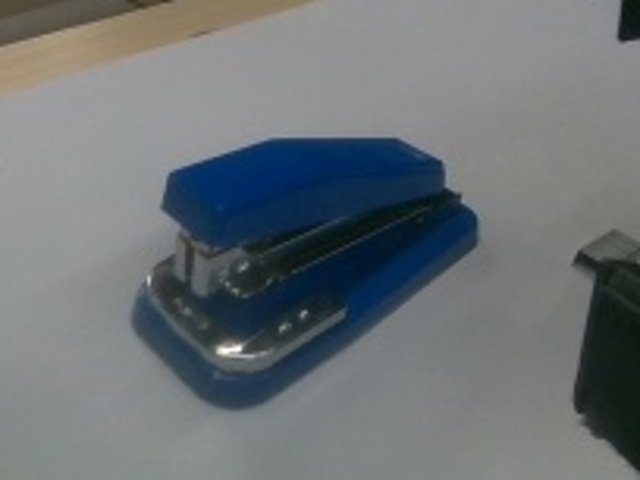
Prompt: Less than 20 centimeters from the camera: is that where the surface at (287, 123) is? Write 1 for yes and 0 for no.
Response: 0

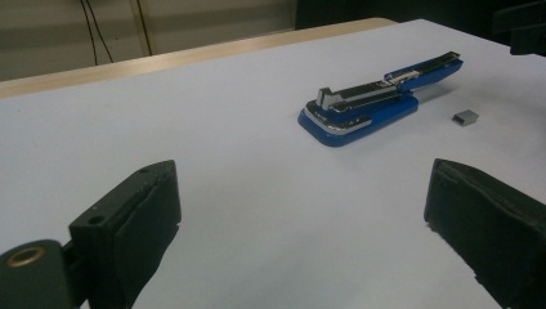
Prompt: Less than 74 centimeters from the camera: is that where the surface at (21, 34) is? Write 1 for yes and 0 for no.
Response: 0

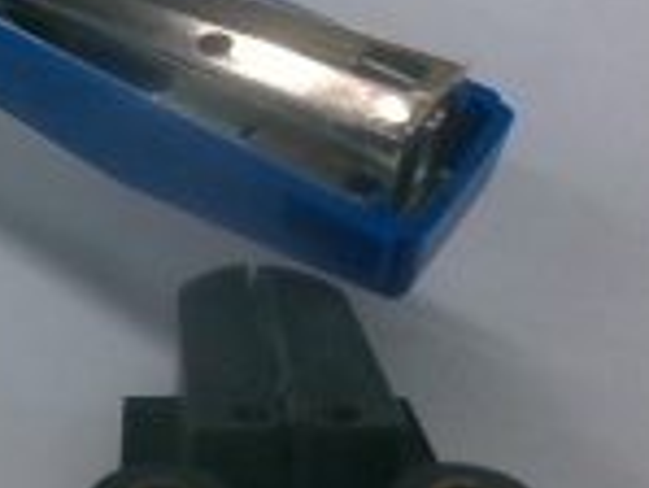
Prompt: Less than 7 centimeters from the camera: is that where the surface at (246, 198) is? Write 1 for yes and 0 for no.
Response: 0

